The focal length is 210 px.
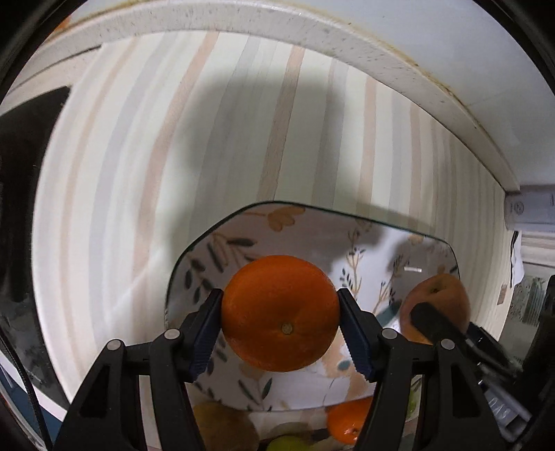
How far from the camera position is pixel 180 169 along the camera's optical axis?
13.0cm

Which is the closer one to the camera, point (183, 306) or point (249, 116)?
point (183, 306)

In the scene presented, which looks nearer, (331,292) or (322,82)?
(331,292)

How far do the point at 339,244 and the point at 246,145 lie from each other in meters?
0.10

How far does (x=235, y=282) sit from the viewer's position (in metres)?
0.10

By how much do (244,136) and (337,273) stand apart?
12.0 cm

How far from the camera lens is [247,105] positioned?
0.450 feet

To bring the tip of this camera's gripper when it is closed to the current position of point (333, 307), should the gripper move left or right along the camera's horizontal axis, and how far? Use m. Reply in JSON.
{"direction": "right", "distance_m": 0.027}

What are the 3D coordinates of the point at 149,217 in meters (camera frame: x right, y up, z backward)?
(-0.089, 0.013, -0.127)

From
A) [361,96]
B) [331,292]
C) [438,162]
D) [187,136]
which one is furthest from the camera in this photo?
[438,162]

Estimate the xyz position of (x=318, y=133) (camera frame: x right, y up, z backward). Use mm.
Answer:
(31, 80, -151)

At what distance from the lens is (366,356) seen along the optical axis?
0.218 feet

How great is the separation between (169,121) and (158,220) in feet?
0.24

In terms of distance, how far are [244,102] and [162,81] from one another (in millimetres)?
75

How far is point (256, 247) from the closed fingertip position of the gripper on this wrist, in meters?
0.03

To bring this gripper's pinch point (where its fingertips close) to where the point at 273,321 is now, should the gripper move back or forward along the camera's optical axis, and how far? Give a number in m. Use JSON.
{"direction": "back", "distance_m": 0.041}

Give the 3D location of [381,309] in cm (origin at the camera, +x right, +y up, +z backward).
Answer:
(9.1, -6.6, -16.6)

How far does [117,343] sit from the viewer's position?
61 millimetres

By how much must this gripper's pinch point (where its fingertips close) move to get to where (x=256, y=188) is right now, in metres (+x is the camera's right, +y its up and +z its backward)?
(-0.015, 0.067, -0.013)

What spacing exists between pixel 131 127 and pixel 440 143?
31.9cm

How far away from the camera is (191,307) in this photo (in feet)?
0.39

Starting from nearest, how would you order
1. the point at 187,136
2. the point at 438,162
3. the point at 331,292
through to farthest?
the point at 331,292, the point at 187,136, the point at 438,162

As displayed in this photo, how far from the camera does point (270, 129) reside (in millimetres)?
142

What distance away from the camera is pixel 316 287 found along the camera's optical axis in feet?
0.32

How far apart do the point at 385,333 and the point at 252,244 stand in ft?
0.30

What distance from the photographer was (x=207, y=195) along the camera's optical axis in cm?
13.6

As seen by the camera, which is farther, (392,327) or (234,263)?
(392,327)
